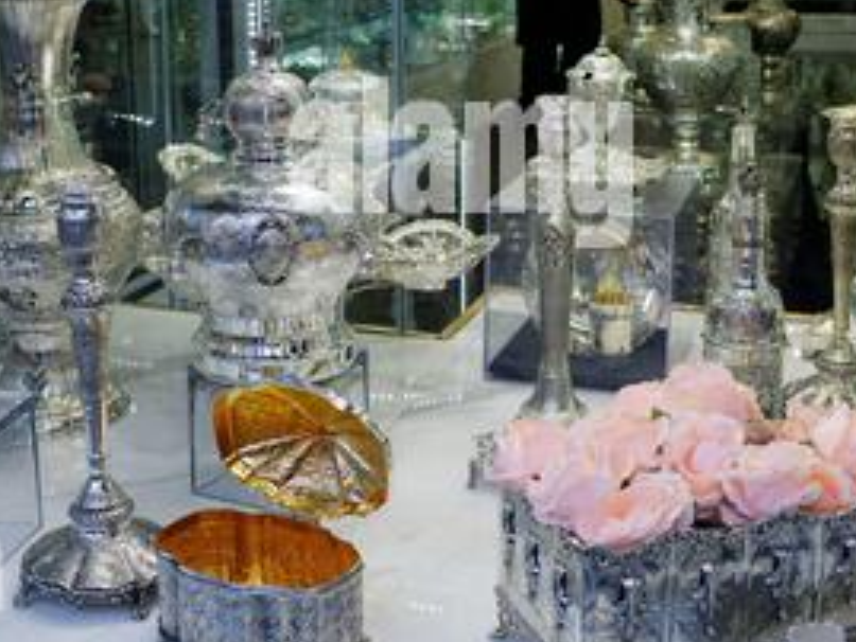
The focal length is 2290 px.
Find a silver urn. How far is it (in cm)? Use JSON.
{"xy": [265, 243], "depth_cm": 175.2}
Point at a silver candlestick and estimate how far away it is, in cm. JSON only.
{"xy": [100, 503], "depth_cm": 163.2}
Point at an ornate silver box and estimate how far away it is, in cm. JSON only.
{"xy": [278, 557], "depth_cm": 157.2}
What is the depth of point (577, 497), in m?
1.449
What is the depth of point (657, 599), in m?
1.445
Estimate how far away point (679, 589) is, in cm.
145.1
